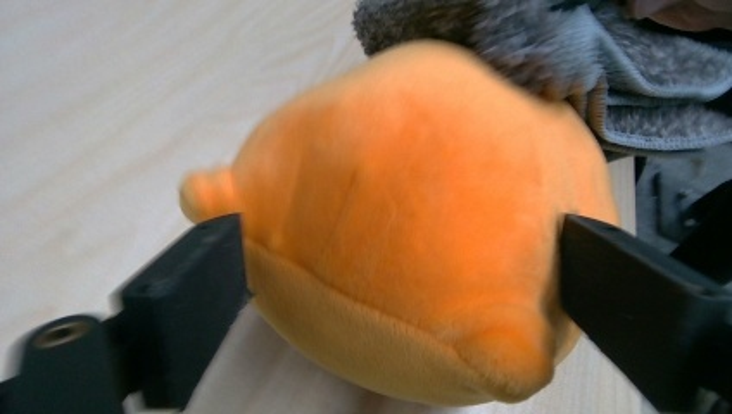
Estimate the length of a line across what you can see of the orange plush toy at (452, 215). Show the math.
Real span ≈ 10.6 cm
Endpoints: (289, 339), (578, 121)
Apparent span = √((578 − 289)² + (339 − 121)²) = 362 px
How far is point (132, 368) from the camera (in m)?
0.060
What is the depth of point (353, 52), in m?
0.281
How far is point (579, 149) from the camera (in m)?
0.105
